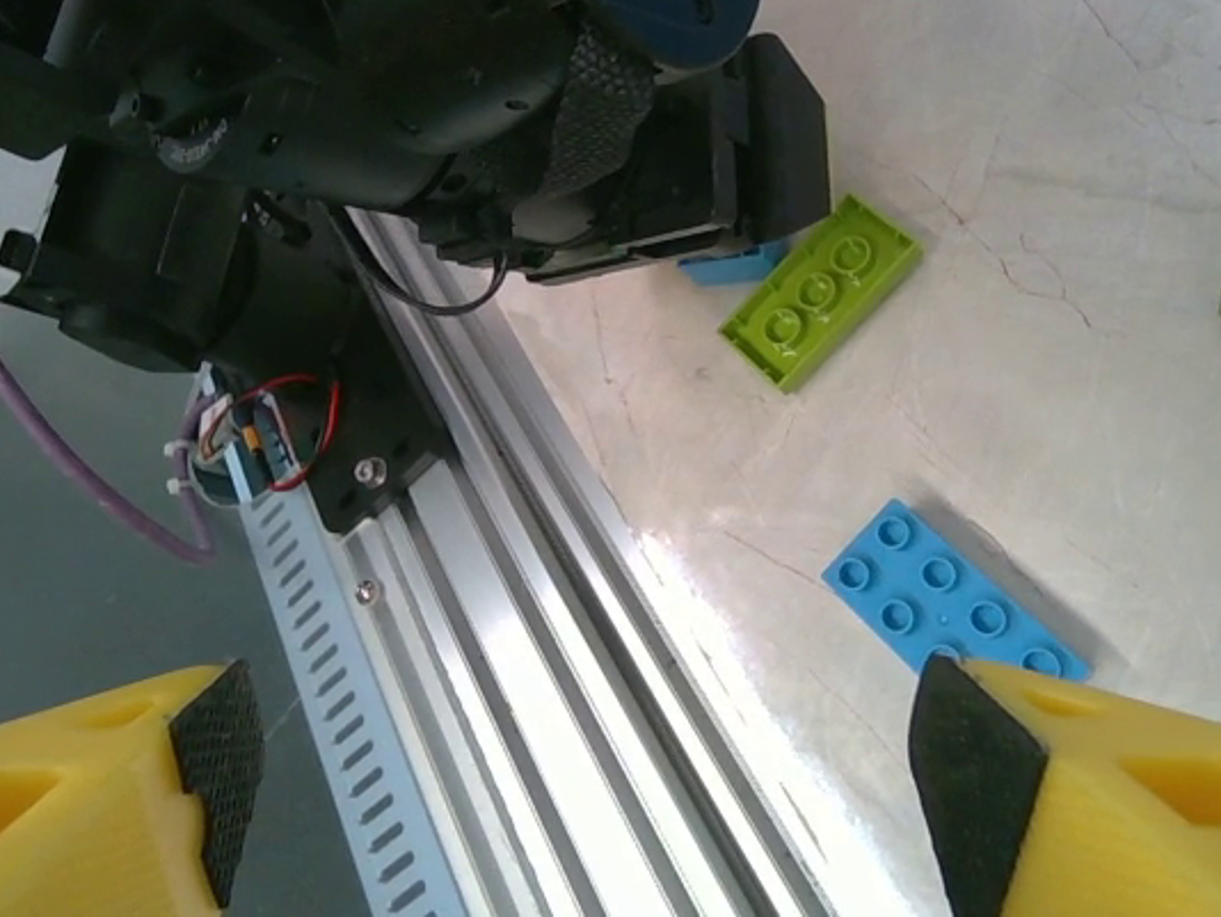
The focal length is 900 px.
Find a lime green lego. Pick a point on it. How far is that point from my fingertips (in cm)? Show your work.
Where the fingertips would meet: pixel (584, 710), depth ≈ 9.3 cm
Lime green lego: pixel (851, 259), depth ≈ 29.3 cm
Forward = object depth − fingertip depth = 29.3 − 9.3 = 20.0 cm
Right of the fingertips ≈ 9.0 cm
Down from the fingertips ≈ -7.1 cm
Straight-line distance = √(forward² + right² + down²) = √(20.0² + 9.0² + (-7.1)²) = 23.1 cm
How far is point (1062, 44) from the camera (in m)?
0.285
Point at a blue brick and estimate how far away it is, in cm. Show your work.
Pixel: (904, 579)
Opposite edges: (917, 669), (994, 581)
Size in pixels = √((994 − 917)² + (669 − 581)²) = 117 px
Real size ≈ 3.1 cm
Distance = focal length × real size ÷ size in pixels = 900 × 3.1 ÷ 117 = 23.8 cm
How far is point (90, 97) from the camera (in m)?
0.144
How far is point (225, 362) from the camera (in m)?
0.374
